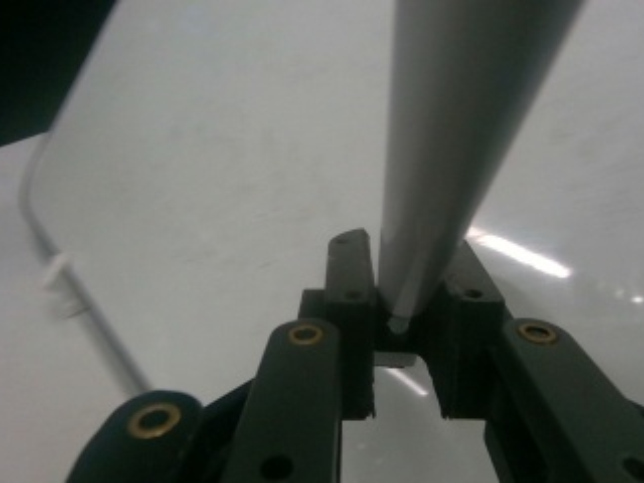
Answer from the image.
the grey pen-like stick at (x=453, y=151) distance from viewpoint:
42mm
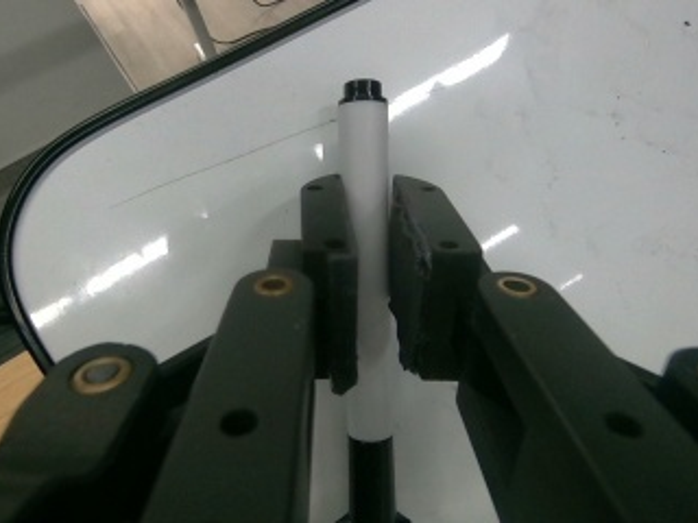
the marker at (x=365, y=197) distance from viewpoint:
101mm
